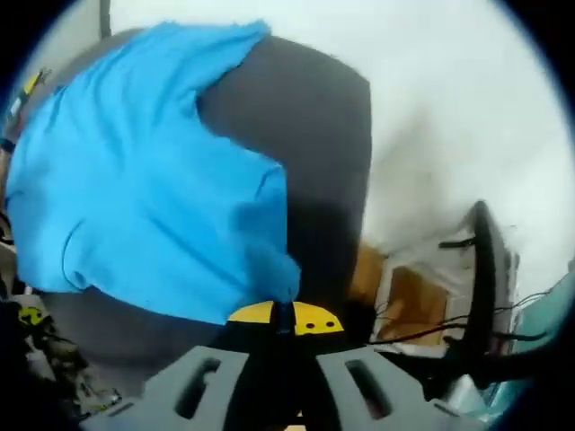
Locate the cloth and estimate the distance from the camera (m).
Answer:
(135,180), 0.115 m

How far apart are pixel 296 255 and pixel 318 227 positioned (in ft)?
0.10

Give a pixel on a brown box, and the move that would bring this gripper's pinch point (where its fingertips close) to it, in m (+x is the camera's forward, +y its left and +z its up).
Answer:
(414,305), offset (0.882, -0.906, -0.596)

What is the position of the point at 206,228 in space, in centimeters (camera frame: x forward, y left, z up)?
(12.3, 5.5, -1.0)

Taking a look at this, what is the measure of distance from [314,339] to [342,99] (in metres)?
0.32

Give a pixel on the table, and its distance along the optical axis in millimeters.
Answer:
(314, 126), 207 millimeters

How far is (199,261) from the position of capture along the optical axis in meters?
0.12

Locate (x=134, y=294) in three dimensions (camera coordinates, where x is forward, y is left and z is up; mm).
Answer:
(94, 108, -57)

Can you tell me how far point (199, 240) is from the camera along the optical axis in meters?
0.12

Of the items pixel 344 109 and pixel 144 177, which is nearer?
pixel 144 177

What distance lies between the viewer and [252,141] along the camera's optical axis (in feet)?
0.56

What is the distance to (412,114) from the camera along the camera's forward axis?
0.42 metres

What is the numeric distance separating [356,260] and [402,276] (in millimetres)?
1221

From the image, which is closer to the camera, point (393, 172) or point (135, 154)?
point (135, 154)

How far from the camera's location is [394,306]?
978 millimetres

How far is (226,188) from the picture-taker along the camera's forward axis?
0.460 ft

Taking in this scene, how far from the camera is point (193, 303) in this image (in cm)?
10.4

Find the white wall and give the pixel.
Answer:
(449, 90)

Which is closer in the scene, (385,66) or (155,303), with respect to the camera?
(155,303)

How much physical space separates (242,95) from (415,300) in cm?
149.8

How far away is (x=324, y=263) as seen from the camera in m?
0.15
